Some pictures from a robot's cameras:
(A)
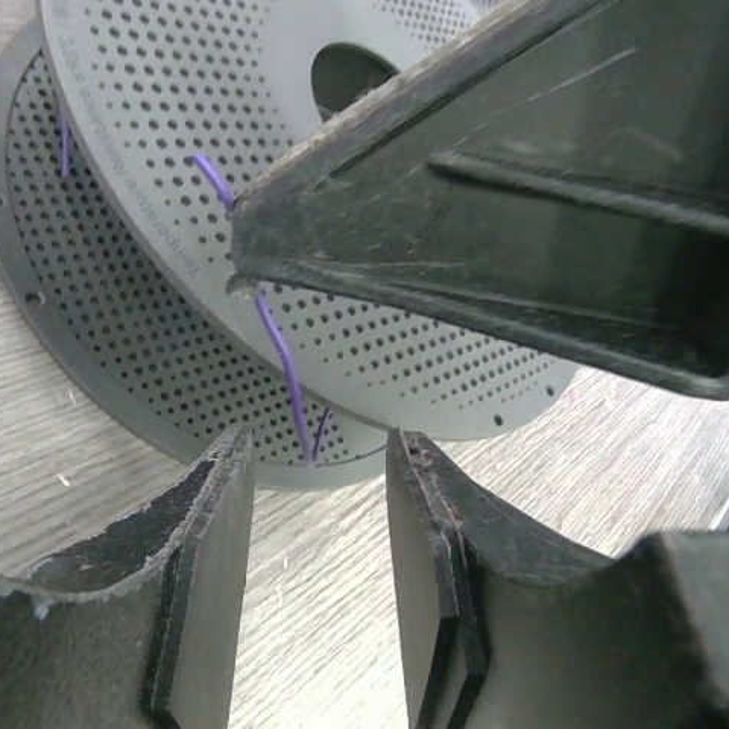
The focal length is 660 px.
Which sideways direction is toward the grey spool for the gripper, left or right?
left

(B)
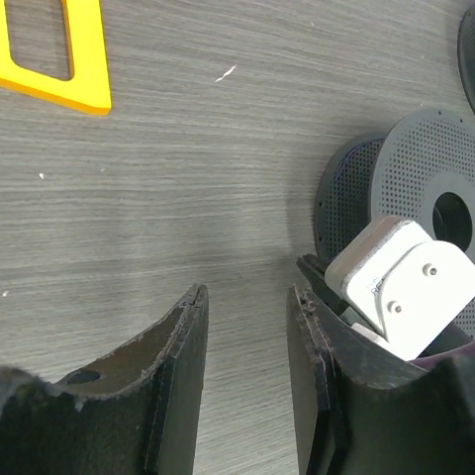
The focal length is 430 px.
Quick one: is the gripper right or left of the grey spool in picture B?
left

